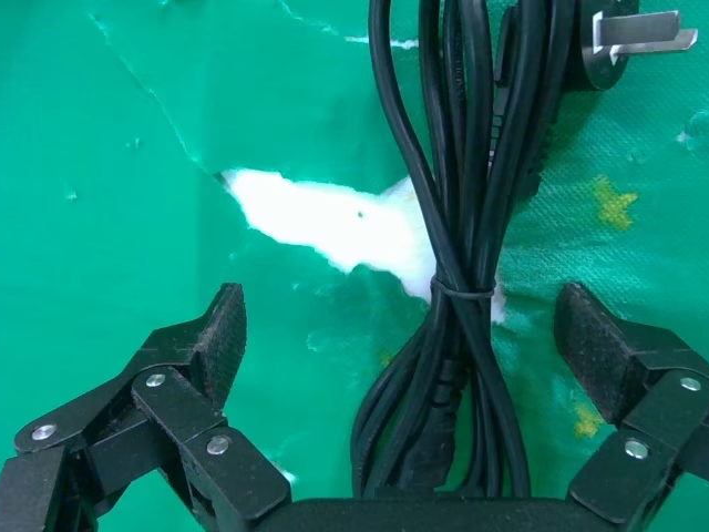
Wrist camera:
The scene depth at the spot at (461, 331) is 0.144 m.
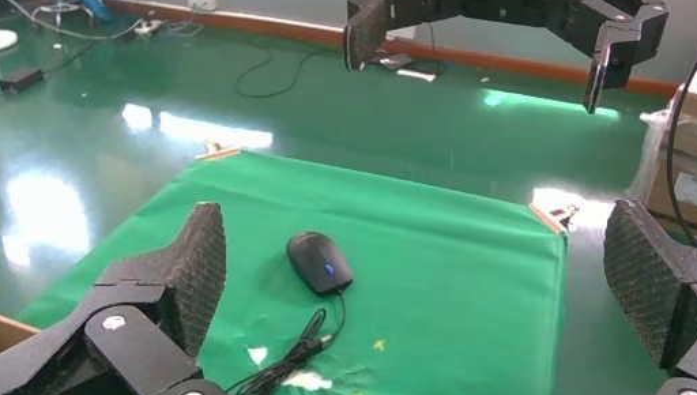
The scene depth at the mouse @ (319, 260) is 0.729 m.
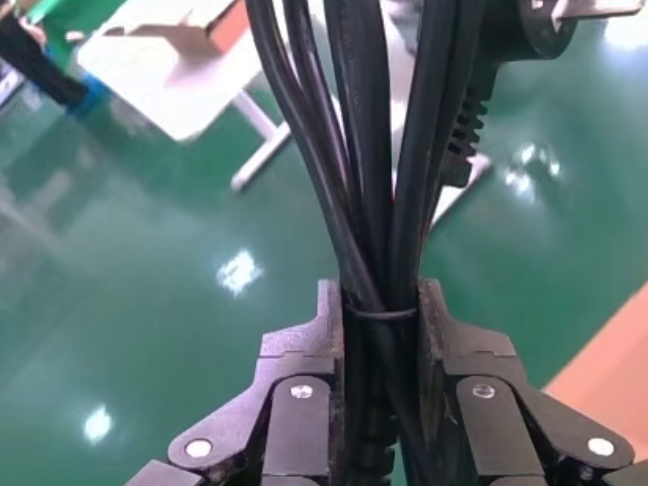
The scene depth at the spot at (158, 365) is 2.015 m.
